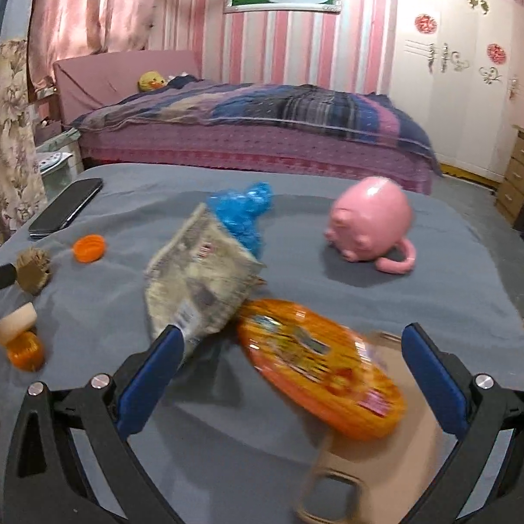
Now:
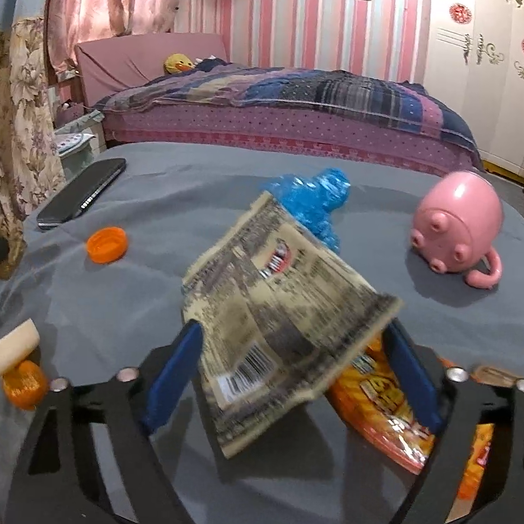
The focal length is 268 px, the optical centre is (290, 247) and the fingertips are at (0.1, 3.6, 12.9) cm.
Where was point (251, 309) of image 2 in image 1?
[185, 281]
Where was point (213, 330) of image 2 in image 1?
[163, 300]
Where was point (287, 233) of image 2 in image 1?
[212, 231]
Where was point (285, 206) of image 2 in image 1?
[216, 213]
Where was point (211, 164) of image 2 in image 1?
[174, 183]
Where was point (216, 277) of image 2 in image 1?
[167, 266]
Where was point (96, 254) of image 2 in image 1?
[81, 255]
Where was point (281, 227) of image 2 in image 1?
[209, 227]
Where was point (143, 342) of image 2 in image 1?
[116, 317]
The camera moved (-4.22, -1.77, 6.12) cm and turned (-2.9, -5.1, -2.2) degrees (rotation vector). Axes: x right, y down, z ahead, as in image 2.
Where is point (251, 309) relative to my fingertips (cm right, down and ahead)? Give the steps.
Same point in image 1: (185, 281)
Lens distortion: small
Without the rotation = (185, 281) rotated by (2.9, 5.1, 2.2) degrees = (211, 263)
Shift in y = 263 − 309 = -46 px
Pixels from centre = 263 − 247 = 16 px
Depth = (focal length × move down − pixels from centre × move ahead) ÷ shift = (268 × (-1.77) − 16 × 6.12) ÷ (-46) = (-474.36 − 97.92) ÷ (-46) = -572.28 ÷ (-46) = 12.4 cm
Right of the camera = (x − centre x) × depth ÷ focal length = (251 − 290) × 12.4 ÷ 268 = -1.8 cm
Down from the camera = (y − centre y) × depth ÷ focal length = (309 − 247) × 12.4 ÷ 268 = 2.9 cm
From the fingertips = (right, down, depth) − fingertips = (-1.8, 2.9, 12.4) − (0.1, 3.6, 12.9) = (-1.9, -0.7, -0.5) cm
Between the fingers? maybe
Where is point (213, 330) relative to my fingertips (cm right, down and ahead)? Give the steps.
Same point in image 1: (163, 300)
Lens distortion: noticeable, but triangulation still works here
Without the rotation = (163, 300) rotated by (2.9, 5.1, 2.2) degrees = (190, 280)
Shift in y = 280 − 330 = -50 px
Pixels from centre = 280 − 247 = 33 px
Depth = (focal length × move down − pixels from centre × move ahead) ÷ shift = (268 × (-1.77) − 33 × 6.12) ÷ (-50) = (-474.36 − 201.96) ÷ (-50) = -676.32 ÷ (-50) = 13.5 cm
Right of the camera ≈ -4.2 cm
Down from the camera ≈ 4.5 cm
From the fingertips = (right, down, depth) − fingertips = (-4.2, 4.5, 13.5) − (0.1, 3.6, 12.9) = (-4.3, 0.9, 0.6) cm
Between the fingers? maybe
